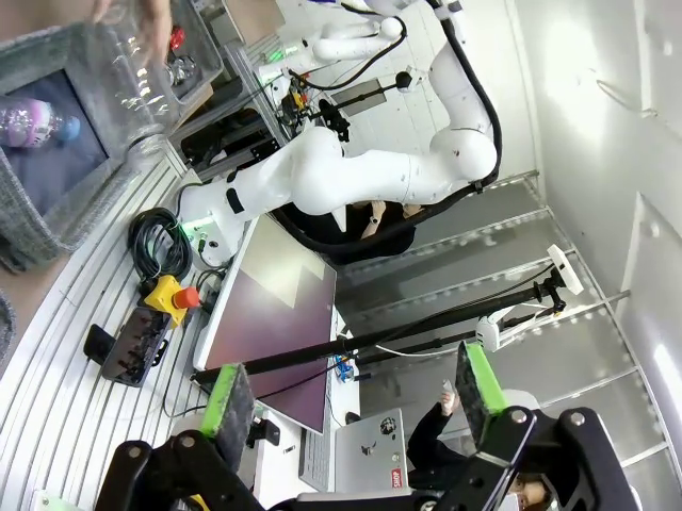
What is the direct line distance between the spot at (306, 389) and the spot at (47, 220), in m? -> Roughly 0.718 m
Checking: how far is the spot at (663, 246) from my camera right now, in m? -> Roughly 1.799 m
Quick one: depth of the spot at (306, 389), in m? -> Roughly 0.918 m
What's the depth to the spot at (268, 202), in m? -> Roughly 0.822 m
Depth to the spot at (628, 391), please. Use m. -> Roughly 2.235 m
From this vantage point, how far off is the spot at (335, 391), in m? -> Roughly 1.214 m
From the camera, how far is the spot at (33, 154), in m? -> Roughly 0.343 m
Need depth of the spot at (47, 220) from the camera. Use m. -> Roughly 0.353 m
